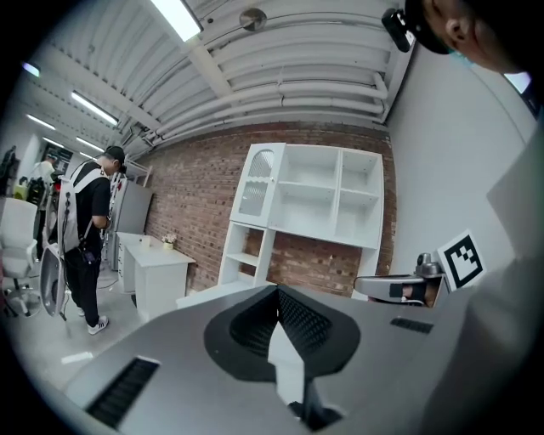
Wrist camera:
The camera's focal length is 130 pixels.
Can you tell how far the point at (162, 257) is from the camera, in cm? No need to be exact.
106
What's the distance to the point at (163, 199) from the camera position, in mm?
1716
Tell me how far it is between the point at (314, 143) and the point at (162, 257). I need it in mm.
1957
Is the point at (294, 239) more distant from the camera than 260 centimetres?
no
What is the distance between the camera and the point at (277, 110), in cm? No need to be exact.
118
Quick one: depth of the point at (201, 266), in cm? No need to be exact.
128
